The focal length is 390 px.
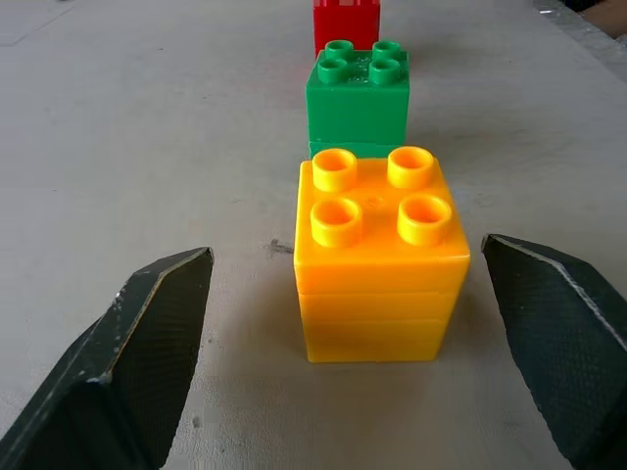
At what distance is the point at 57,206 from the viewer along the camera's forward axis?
14.0 cm

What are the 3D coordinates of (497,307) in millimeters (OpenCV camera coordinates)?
(49, 19, 103)

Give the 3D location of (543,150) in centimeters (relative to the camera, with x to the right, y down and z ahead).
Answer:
(8.9, -3.3, 14.9)

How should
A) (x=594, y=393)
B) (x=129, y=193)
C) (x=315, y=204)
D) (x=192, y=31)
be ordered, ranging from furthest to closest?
(x=192, y=31), (x=129, y=193), (x=315, y=204), (x=594, y=393)

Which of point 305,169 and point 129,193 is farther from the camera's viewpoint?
point 129,193

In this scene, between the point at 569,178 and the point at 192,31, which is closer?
the point at 569,178

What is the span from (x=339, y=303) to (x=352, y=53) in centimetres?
9.3

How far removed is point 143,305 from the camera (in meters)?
0.064

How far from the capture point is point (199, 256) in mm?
88

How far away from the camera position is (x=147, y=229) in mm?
130

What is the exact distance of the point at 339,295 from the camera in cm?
8.0

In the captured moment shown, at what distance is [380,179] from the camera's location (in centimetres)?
8.6

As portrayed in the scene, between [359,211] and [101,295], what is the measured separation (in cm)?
8.3

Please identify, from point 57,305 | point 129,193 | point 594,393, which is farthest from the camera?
point 129,193

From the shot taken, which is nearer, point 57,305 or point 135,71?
point 57,305

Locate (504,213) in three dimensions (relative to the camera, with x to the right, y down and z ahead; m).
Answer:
(0.063, -0.007, 0.127)

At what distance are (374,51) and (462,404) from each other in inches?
4.31

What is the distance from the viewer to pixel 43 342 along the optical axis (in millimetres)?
103

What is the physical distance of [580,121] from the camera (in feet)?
0.532

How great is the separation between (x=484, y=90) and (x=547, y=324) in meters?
0.148

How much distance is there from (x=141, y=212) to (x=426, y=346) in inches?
4.11

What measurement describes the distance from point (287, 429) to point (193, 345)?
2.9cm

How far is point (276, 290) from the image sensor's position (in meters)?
0.112
